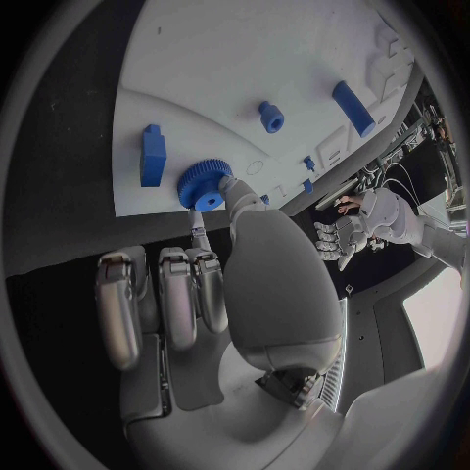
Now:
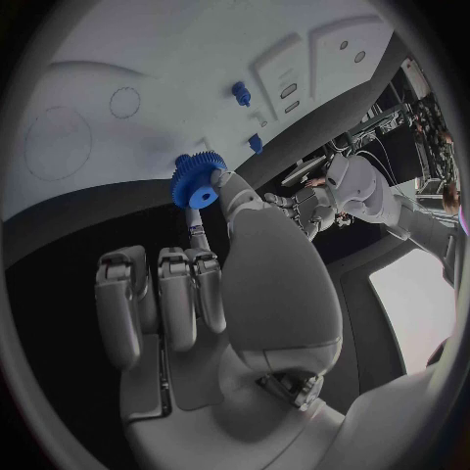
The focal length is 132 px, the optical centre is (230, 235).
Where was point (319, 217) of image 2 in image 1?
[355, 241]
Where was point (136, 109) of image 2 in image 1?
[256, 168]
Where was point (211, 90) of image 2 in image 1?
[293, 160]
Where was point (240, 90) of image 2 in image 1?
[308, 160]
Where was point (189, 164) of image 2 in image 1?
moved
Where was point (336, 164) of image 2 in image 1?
[367, 197]
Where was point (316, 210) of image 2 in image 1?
[353, 235]
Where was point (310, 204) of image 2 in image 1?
[348, 230]
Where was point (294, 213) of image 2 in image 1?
[334, 238]
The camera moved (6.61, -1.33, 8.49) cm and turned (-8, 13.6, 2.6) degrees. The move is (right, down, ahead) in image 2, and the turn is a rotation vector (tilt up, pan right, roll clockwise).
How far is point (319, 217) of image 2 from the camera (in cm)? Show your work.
In image 1: (355, 241)
Lens distortion: too large to triangulate
Depth ≈ 21.6 cm
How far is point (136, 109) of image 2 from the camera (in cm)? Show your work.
In image 1: (256, 168)
Lens distortion: too large to triangulate
Depth ≈ 6.9 cm
